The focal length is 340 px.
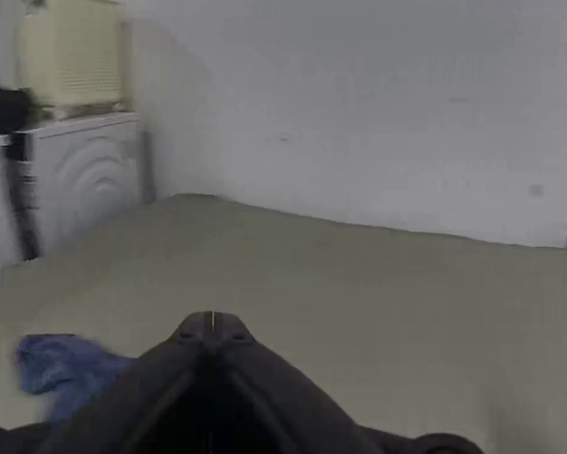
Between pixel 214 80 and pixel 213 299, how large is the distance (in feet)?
2.961

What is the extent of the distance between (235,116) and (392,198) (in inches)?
26.26

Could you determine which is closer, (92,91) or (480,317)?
(480,317)

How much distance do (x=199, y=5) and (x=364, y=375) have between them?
4.406 ft

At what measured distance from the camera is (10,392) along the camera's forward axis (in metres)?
0.382

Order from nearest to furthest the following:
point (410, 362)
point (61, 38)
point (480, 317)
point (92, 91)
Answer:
point (410, 362) → point (480, 317) → point (61, 38) → point (92, 91)

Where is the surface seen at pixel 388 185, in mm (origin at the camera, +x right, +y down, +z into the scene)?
(379, -137, 1190)

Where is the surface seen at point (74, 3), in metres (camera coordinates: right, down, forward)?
(-0.741, -0.809, 0.893)

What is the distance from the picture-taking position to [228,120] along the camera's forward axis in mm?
1278

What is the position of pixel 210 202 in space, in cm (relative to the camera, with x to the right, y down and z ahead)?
(-28.0, -9.2, 129.6)

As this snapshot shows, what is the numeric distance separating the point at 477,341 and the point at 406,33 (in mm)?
939

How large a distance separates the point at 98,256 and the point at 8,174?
379 mm

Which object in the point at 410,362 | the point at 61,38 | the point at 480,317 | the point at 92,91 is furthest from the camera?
the point at 92,91

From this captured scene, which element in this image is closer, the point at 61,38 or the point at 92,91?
the point at 61,38

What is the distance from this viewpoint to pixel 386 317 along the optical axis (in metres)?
0.700

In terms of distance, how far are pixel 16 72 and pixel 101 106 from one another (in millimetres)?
716

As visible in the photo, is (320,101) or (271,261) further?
(320,101)

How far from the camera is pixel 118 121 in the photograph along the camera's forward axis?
1.121m

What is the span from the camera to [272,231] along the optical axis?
108.4 cm

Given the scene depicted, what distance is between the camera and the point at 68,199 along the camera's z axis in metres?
0.954

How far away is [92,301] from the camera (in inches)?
25.03

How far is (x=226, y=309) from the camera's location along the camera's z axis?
2.254ft

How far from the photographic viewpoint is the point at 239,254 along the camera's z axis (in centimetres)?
92.0
